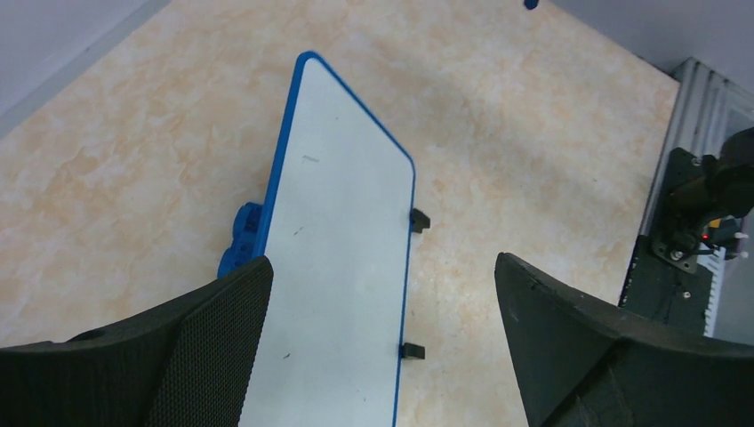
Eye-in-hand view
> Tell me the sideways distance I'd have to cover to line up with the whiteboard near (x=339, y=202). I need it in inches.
Close to 1.4 in left.
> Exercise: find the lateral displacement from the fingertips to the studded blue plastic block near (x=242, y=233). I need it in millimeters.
143 mm left, approximately.
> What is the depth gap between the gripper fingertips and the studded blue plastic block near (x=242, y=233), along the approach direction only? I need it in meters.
Looks like 0.153 m.
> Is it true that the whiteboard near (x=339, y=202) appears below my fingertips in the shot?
No.
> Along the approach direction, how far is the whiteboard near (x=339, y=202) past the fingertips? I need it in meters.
I'd say 0.130 m.
